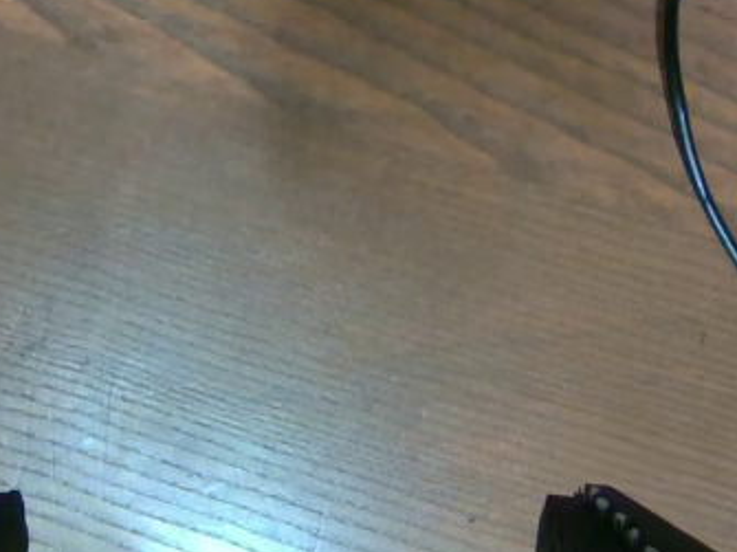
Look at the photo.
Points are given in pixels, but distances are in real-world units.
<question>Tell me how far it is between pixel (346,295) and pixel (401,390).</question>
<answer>Roughly 41 mm.</answer>
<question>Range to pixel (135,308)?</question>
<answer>Pixel (135,308) sits about 251 mm away.</answer>
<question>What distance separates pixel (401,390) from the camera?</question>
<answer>Maybe 268 mm.</answer>
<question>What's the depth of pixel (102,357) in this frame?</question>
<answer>The depth is 251 mm.</answer>
